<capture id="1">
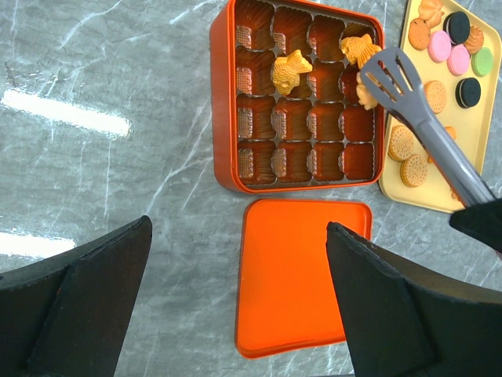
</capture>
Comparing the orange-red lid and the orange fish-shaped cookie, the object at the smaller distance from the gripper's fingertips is the orange fish-shaped cookie.
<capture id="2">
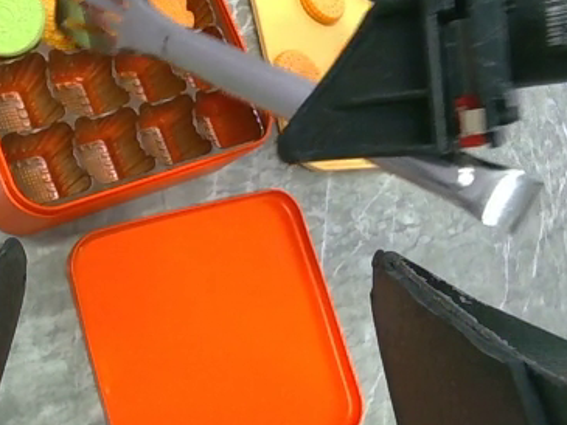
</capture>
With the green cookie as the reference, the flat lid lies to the right in the picture.
